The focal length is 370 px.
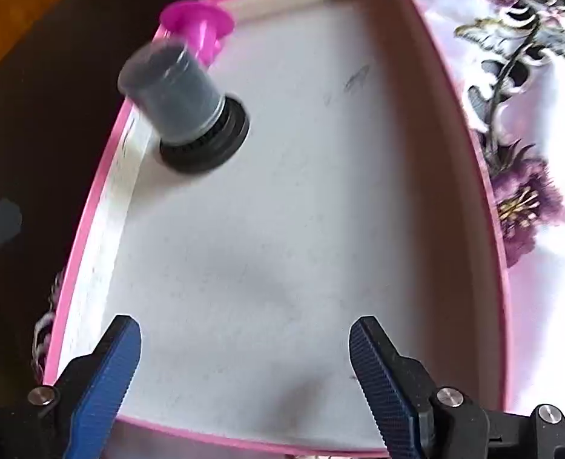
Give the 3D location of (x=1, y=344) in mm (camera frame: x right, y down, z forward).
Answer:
(-642, 276, 652)

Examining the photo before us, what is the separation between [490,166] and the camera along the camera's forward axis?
0.165 m

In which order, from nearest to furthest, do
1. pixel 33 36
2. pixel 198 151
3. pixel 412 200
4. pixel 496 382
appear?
pixel 496 382 < pixel 412 200 < pixel 198 151 < pixel 33 36

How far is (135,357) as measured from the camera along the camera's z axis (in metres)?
0.103

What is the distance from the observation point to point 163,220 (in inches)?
7.86

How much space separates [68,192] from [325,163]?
195mm

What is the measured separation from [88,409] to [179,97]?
0.149 meters

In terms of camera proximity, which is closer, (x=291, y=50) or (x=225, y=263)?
(x=225, y=263)

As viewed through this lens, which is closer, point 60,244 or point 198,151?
point 198,151

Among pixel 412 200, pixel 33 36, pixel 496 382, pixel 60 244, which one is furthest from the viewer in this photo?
pixel 33 36

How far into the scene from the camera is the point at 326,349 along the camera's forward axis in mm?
144

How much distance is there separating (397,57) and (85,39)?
41.5cm

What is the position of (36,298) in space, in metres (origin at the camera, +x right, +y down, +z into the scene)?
(-0.167, 0.049, 0.212)

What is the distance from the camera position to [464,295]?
0.135 meters

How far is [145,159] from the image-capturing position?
229 millimetres

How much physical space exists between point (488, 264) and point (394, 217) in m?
0.052

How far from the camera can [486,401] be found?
0.343 feet

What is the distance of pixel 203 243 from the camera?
0.185 meters

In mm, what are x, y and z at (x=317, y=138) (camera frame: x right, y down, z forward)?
(19, -48, 193)

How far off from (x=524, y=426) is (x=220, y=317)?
131 mm

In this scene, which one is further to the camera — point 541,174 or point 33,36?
point 33,36

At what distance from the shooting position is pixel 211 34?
0.243m
